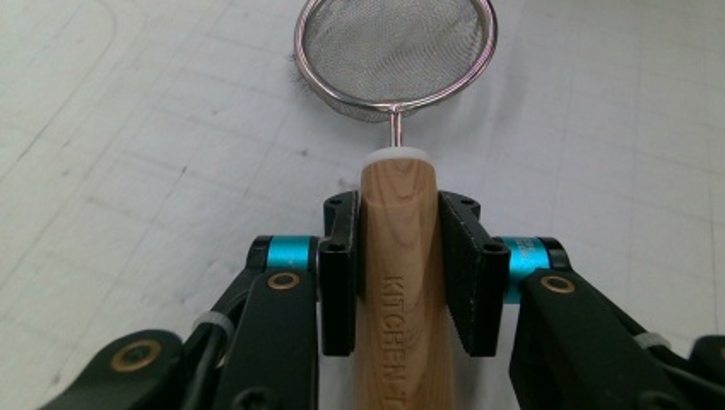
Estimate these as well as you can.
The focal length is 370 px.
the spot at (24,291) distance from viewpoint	4.3 in.
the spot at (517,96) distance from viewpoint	5.4 in.
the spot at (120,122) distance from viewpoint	5.2 in.
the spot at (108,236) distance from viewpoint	4.5 in.
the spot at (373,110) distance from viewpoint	4.4 in.
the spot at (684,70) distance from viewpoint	5.6 in.
